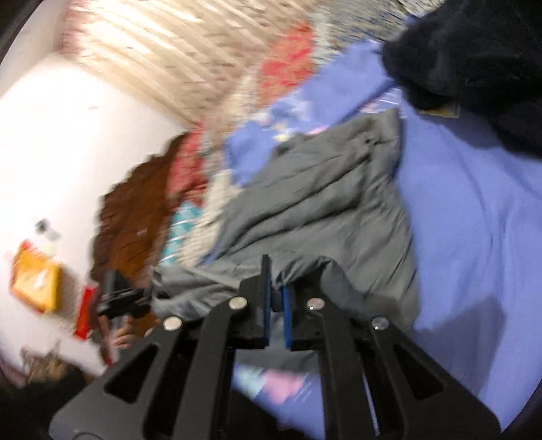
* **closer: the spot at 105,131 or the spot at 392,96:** spot at 392,96
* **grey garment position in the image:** 322,203
